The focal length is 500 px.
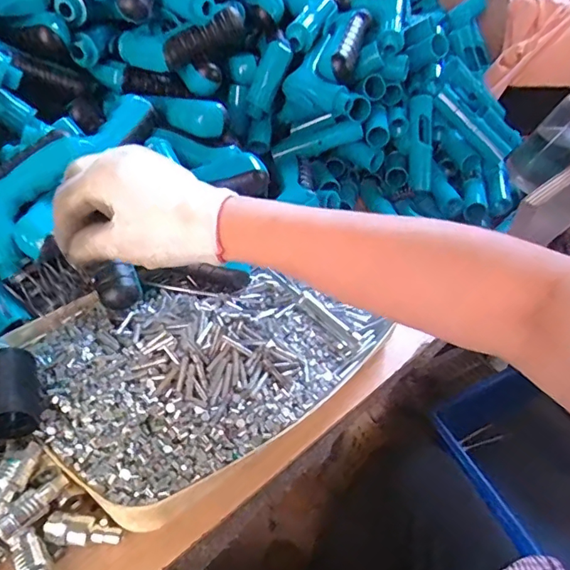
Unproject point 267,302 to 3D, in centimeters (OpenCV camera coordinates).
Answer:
(-1.7, 1.9, 48.8)

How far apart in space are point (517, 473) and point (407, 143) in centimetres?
52.0

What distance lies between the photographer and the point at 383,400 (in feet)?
2.72

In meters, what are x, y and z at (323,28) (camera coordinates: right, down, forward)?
(0.048, -0.308, 0.633)

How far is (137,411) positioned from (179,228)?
0.473 feet

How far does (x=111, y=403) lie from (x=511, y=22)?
853 mm

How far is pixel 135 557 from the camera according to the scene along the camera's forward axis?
340 millimetres

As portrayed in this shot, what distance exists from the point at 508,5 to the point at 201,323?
785mm

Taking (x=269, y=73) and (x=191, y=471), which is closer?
(x=191, y=471)

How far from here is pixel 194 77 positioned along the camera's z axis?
601mm

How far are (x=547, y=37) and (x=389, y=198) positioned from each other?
15.07 inches

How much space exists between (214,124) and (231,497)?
39.2cm

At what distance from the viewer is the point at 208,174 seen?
536 millimetres

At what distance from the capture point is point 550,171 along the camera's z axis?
732 mm

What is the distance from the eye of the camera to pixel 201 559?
0.35 meters

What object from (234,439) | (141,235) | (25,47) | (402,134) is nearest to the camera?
(141,235)

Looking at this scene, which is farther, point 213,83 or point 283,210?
point 213,83

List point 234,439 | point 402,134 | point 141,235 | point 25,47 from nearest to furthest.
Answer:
1. point 141,235
2. point 234,439
3. point 25,47
4. point 402,134

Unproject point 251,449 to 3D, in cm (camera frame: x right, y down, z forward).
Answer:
(-2.5, 12.3, 36.1)

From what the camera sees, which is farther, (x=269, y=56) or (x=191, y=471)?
(x=269, y=56)

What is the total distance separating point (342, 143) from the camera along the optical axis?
67.2cm

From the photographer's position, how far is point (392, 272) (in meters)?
0.32

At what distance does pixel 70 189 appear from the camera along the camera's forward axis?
1.114 ft
